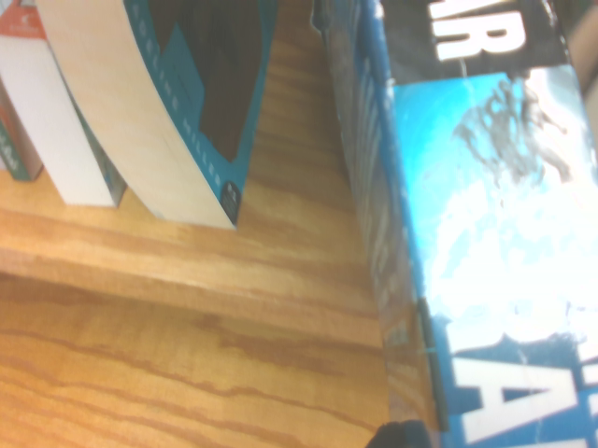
What distance separates the leaning book @ (139,111) from the camera?
21.2 cm.
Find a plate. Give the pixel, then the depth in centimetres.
I can't find the plate in this picture.
